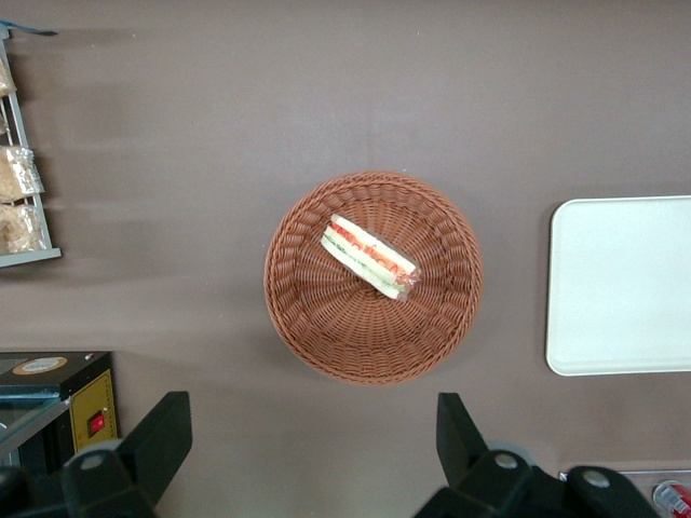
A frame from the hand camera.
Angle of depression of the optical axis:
82 degrees
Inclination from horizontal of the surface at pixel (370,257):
41 degrees
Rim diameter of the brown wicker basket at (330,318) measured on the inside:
27.4 cm
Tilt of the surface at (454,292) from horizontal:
54 degrees
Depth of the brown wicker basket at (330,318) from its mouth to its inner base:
4.8 cm
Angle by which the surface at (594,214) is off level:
0 degrees
